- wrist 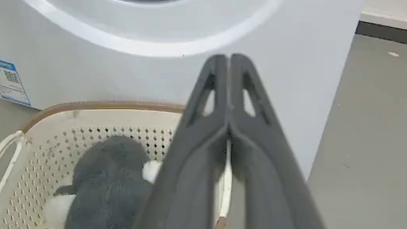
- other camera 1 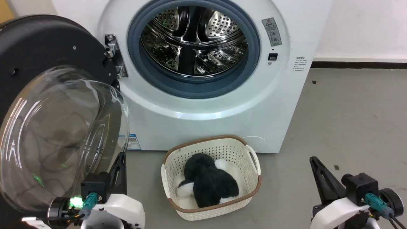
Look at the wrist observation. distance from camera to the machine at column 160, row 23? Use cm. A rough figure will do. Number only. 53
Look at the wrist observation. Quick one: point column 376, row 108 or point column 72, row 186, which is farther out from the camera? point column 376, row 108
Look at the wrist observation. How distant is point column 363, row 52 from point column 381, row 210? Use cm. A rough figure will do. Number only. 43
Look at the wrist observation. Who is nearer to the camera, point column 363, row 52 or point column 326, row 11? point column 326, row 11
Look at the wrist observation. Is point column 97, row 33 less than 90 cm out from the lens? yes
